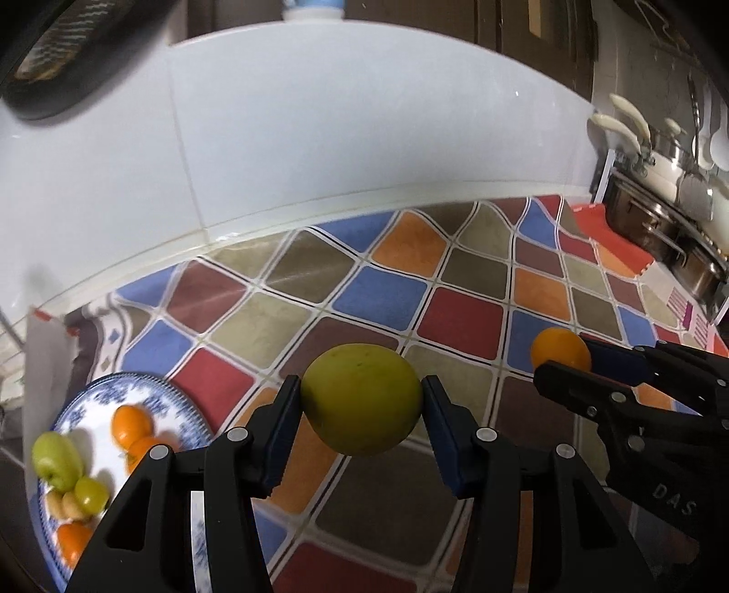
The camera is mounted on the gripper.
Prompt: How wide does the hand have to open to take the yellow-green round fruit at [362, 399]? Roughly is fine. Tell me briefly.
Response: Maybe 2 inches.

Prompt: Give me the range from the camera to the colourful chequered mat at [460, 315]. Roughly is fine. Tell me briefly.
Response: It's about 9 inches away.

Prompt: Compare the depth of the yellow-green round fruit at [362, 399] and the blue-and-white plate at [137, 386]; which is closer to the camera? Tell me briefly.
Response: That's the yellow-green round fruit.

Prompt: Length of the straight line joining the colourful chequered mat at [460, 315] and the blue-and-white plate at [137, 386]? Roughly is fine. Tell me briefly.
Response: Just about 11 inches.

